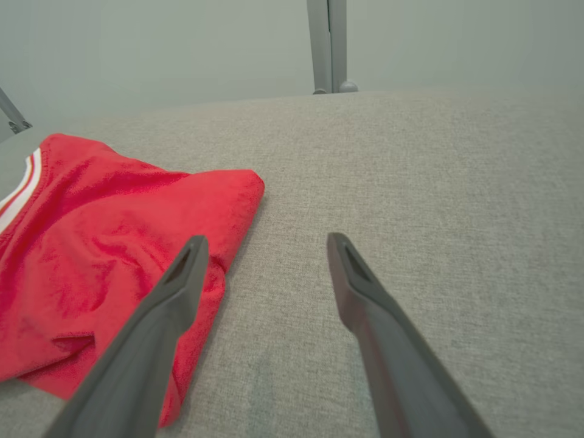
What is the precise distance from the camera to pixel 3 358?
155 mm

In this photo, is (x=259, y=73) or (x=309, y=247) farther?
(x=259, y=73)

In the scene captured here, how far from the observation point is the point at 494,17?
541 millimetres

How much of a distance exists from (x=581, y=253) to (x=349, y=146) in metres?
0.169

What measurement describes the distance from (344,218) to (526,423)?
5.34 inches

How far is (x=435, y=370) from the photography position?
0.216ft

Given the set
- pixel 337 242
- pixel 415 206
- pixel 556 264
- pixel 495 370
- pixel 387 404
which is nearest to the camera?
pixel 387 404

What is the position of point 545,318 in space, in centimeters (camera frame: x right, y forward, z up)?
(12.6, 16.0, -4.9)

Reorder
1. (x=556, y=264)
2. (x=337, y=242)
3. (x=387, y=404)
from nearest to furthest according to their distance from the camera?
(x=387, y=404) → (x=337, y=242) → (x=556, y=264)

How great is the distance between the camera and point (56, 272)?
0.178 m

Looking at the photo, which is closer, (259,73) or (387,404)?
(387,404)

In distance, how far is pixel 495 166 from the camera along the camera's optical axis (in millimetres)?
237

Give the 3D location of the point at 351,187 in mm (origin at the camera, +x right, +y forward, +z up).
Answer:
(44, 237, 24)

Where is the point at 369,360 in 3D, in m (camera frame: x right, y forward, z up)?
(0.019, 0.076, -0.035)

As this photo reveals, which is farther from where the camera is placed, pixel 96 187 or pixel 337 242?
pixel 96 187

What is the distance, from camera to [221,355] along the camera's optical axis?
16.4 centimetres

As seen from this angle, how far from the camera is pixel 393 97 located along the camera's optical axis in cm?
35.0

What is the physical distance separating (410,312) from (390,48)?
596 mm

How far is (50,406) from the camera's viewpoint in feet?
0.519

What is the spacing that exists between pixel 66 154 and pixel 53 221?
0.270 ft

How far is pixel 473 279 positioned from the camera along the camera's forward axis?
0.583 feet

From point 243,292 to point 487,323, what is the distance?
13.1 cm

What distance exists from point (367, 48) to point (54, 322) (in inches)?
26.42
